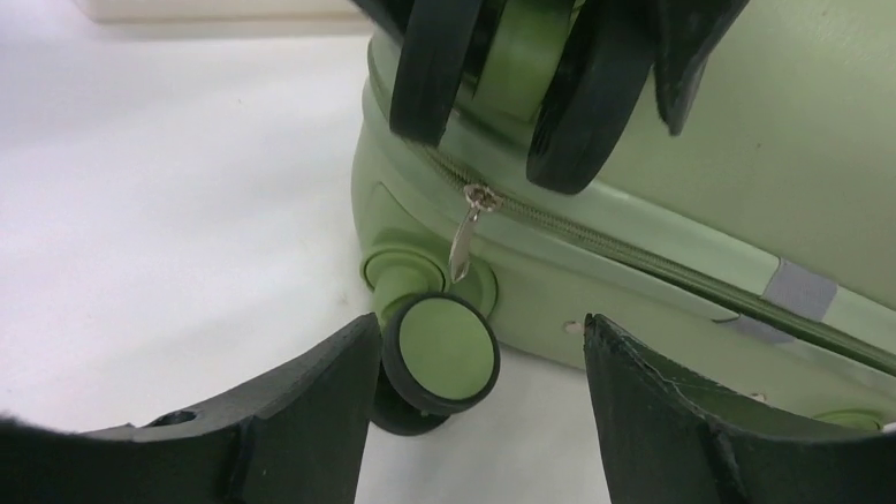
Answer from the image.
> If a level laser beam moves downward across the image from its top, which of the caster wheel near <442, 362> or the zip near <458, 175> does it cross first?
the zip
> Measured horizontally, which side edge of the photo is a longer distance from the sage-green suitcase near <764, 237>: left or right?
left
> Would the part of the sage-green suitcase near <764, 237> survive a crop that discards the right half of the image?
no
